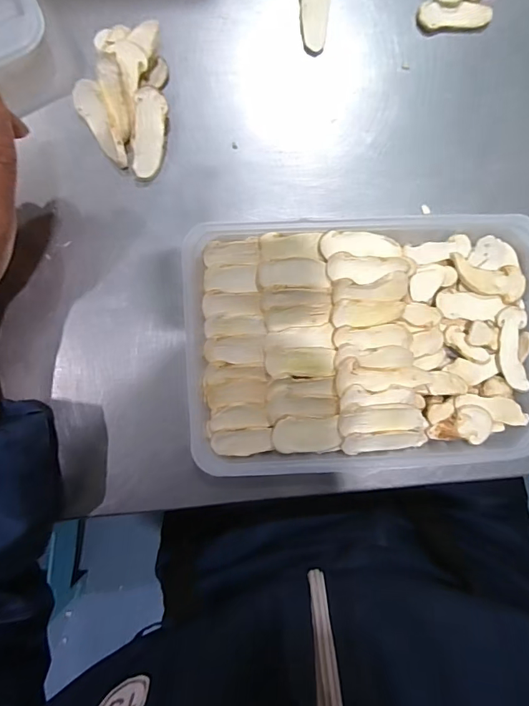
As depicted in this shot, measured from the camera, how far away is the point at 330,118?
0.973 ft

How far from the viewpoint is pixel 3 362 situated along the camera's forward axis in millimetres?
308

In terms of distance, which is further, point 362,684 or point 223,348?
point 223,348

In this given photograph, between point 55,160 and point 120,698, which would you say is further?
point 55,160

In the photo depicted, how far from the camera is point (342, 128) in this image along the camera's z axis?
297 millimetres

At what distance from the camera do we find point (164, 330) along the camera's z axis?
0.302 metres

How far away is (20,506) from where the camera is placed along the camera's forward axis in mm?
271

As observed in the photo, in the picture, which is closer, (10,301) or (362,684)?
(362,684)

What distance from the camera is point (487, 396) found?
29.0 centimetres

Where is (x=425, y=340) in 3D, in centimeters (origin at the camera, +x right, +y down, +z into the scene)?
(10.9, -0.9, 29.0)

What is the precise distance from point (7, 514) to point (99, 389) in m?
0.088

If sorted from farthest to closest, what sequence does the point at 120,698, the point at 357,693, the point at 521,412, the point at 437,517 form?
the point at 437,517, the point at 521,412, the point at 120,698, the point at 357,693

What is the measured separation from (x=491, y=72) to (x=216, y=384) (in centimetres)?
28.6

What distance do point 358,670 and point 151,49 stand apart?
36.3cm

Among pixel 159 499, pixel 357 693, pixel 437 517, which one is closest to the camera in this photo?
pixel 357 693

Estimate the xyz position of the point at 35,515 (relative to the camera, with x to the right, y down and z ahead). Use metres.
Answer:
(-0.142, 0.101, 0.283)

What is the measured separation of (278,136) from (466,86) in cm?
13.6

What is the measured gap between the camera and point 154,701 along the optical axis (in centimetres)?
22.1

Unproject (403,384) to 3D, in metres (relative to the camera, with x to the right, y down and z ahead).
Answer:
(0.091, 0.021, 0.283)

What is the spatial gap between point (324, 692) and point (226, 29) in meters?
0.386

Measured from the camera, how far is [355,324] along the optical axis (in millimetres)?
278

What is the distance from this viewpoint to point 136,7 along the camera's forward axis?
0.293 metres

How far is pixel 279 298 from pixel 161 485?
0.157 m
